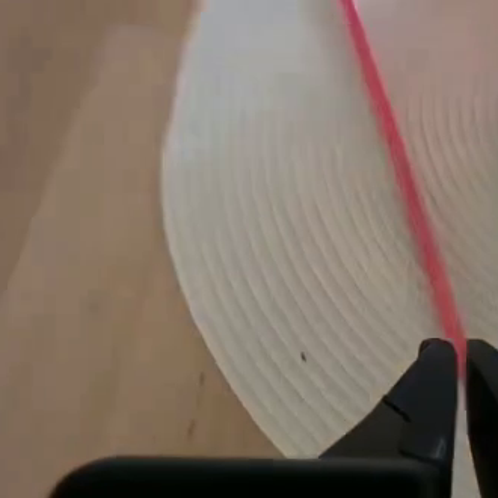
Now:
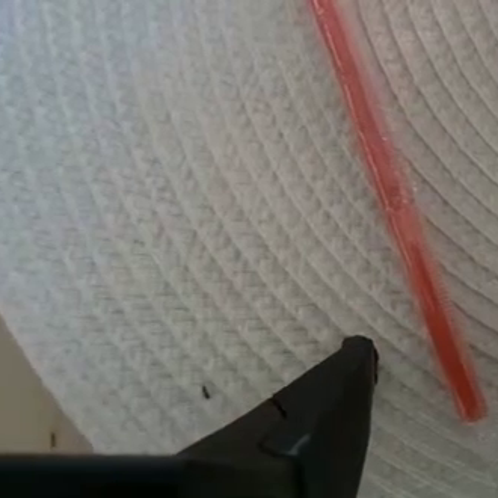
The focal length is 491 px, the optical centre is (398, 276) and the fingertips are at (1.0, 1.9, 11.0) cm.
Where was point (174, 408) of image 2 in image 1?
[284, 367]
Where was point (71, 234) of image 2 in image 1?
[232, 255]
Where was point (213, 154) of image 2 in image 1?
[320, 213]
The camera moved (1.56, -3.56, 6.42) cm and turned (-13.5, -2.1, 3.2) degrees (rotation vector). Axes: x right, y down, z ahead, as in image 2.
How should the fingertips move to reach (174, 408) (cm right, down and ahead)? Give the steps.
Same point in image 1: (284, 367)
Lens distortion: small
Corrected for the turn = (284, 367) rotated by (13.5, 2.1, -3.2) degrees = (307, 256)
Shift in y = 256 - 408 = -152 px
Pixels from centre = 256 - 276 = -20 px
Depth = (focal length · move down - pixels from centre · move ahead) / shift = (491 · (-3.56) - (-20) · 6.42) / (-152) = (-1747.96 - (-128.4)) / (-152) = -1619.56 / (-152) = 10.7 cm
Right of the camera = (x - centre x) · depth / focal length = (174 - 398) · 10.7 / 491 = -4.9 cm
Down from the camera = (y - centre y) · depth / focal length = (408 - 276) · 10.7 / 491 = 2.9 cm
From the fingertips = (right, down, depth) - fingertips = (-4.9, 2.9, 10.7) - (1.0, 1.9, 11.0) = (-5.9, 1.0, -0.3) cm
Would closing now pinch that exact spot? no
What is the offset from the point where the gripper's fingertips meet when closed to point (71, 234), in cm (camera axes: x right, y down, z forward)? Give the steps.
Same point in image 1: (232, 255)
Lens distortion: small
Corrected for the turn = (232, 255) rotated by (13.5, 2.1, -3.2) degrees = (242, 146)
Shift in x = 242 - 71 = 171 px
Pixels from centre = 242 - 398 = -156 px
Depth = (focal length · move right - pixels from centre · move ahead) / shift = (491 · 1.56 - (-156) · 6.42) / 171 = (765.96 - (-1001.52)) / 171 = 1767.48 / 171 = 10.3 cm
Right of the camera = (x - centre x) · depth / focal length = (71 - 398) · 10.3 / 491 = -6.9 cm
Down from the camera = (y - centre y) · depth / focal length = (234 - 276) · 10.3 / 491 = -0.9 cm
From the fingertips = (right, down, depth) - fingertips = (-6.9, -0.9, 10.3) - (1.0, 1.9, 11.0) = (-7.9, -2.8, -0.7) cm
Would closing now pinch that exact spot? no
